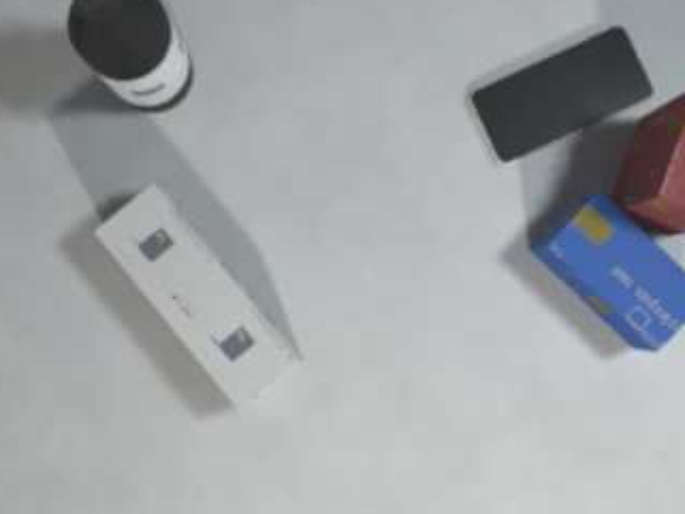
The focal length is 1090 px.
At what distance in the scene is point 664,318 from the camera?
0.944 metres

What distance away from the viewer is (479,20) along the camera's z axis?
1.028 metres

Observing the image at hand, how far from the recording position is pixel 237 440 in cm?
100.8

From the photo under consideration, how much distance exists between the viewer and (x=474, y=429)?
101.2 cm

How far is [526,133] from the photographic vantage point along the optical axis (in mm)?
1016

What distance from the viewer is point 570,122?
1.017 m

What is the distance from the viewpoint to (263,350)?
93.3 cm

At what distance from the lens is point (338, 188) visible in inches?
40.11
